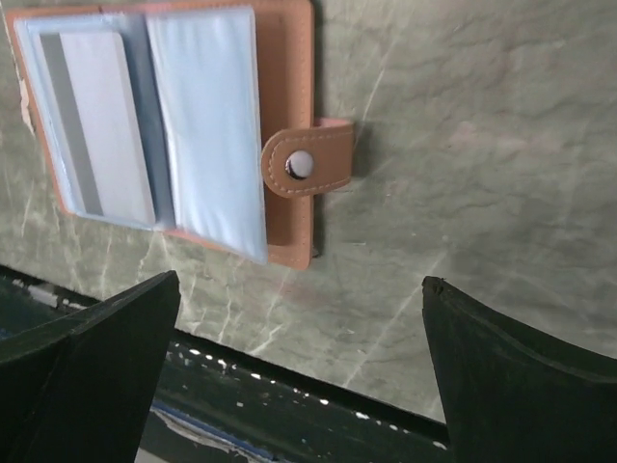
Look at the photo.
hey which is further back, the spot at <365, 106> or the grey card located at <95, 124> the grey card located at <95, 124>
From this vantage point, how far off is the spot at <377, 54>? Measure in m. 0.142 m
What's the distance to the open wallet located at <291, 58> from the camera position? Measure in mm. 150 mm
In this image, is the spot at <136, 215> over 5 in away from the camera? yes
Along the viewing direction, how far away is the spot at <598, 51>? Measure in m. 0.116 m
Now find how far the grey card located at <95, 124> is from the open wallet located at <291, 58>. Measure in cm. 10.3 cm
